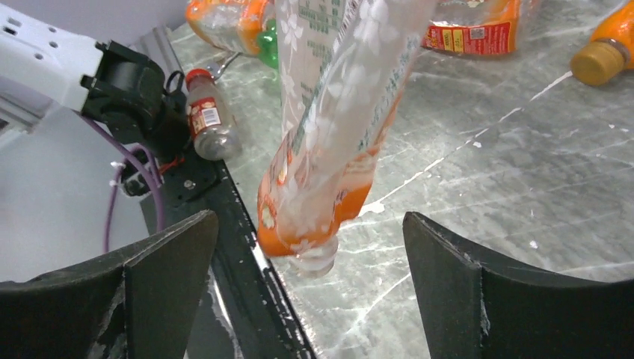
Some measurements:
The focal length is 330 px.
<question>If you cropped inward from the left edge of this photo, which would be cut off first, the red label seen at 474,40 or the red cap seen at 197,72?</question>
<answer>the red cap</answer>
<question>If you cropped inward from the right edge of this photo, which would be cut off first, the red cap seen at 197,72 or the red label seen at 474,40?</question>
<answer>the red label</answer>
